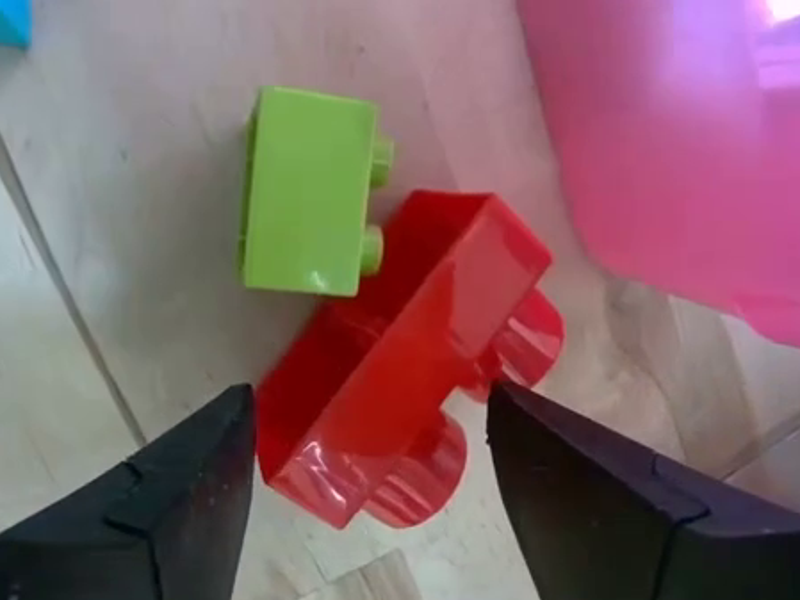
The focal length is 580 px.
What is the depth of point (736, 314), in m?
0.100
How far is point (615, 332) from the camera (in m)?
0.143
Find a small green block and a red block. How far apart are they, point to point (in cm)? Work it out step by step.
Small green block: pixel (309, 187), depth ≈ 9.3 cm
Red block: pixel (396, 372), depth ≈ 9.8 cm
Gap across the image ≈ 3.3 cm
Depth gap = 9.8 − 9.3 = 0.5 cm
Total distance = √(gap across the image² + depth gap²) = √(3.3² + 0.5²) = 3.3 cm
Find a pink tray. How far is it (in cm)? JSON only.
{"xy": [688, 161], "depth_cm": 9.4}
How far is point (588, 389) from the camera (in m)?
0.144
